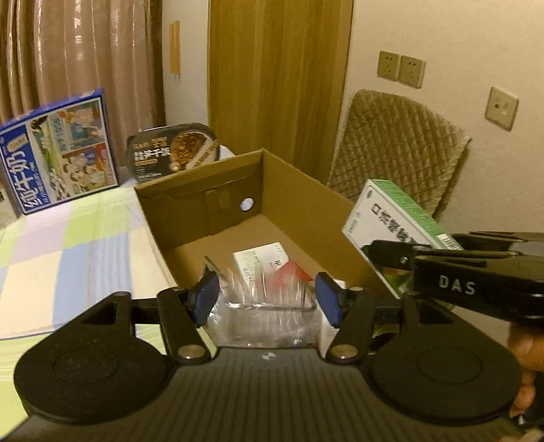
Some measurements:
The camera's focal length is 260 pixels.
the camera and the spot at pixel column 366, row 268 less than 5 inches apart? No.
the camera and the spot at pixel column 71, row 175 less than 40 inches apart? Yes.
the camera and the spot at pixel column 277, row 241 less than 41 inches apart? Yes.
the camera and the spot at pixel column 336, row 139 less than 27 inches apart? No.
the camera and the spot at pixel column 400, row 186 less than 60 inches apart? Yes.
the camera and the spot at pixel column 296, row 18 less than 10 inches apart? No.
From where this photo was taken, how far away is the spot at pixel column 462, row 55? ~16.6 inches.
